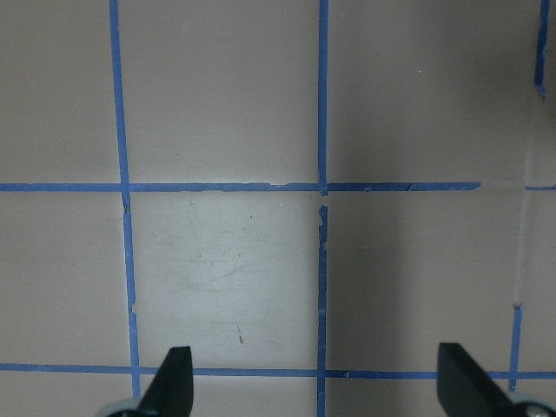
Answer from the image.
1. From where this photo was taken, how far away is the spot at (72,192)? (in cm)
approx. 48.9 centimeters
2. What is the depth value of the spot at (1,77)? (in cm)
approx. 47.2 centimeters
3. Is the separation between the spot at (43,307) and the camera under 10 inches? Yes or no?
no
